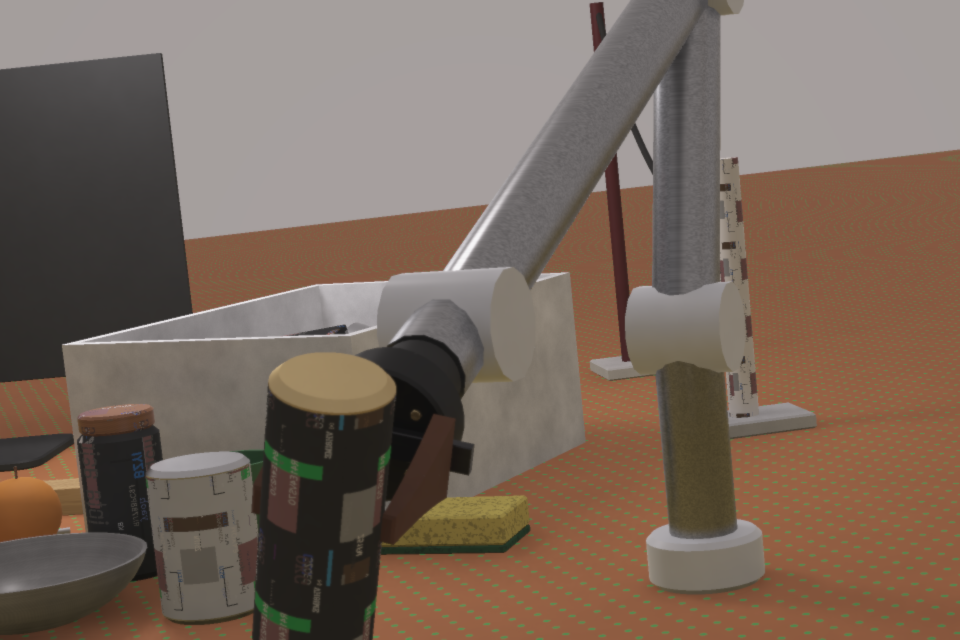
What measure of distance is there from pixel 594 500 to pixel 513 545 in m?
0.15

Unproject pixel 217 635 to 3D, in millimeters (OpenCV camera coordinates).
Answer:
(-179, 216, 1252)

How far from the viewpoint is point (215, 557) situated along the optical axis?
4.182ft

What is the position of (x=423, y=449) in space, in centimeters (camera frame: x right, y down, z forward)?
(-2.5, 5.8, 82.1)

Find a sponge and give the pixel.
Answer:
[466,527]

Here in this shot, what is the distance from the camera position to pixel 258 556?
785 mm

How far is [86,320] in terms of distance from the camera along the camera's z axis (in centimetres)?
203.7

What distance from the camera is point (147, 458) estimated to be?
1.42 metres

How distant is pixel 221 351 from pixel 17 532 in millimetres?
235

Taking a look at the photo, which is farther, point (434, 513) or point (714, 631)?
point (434, 513)

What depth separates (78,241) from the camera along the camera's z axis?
6.648 ft

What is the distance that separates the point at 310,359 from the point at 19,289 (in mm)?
1342

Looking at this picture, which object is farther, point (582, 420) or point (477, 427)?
point (582, 420)

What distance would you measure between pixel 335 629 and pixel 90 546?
26.82 inches

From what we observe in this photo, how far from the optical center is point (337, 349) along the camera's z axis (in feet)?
4.79

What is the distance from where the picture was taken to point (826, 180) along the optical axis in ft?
19.05

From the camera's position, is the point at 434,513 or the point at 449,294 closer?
the point at 449,294

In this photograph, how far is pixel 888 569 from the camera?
49.21 inches
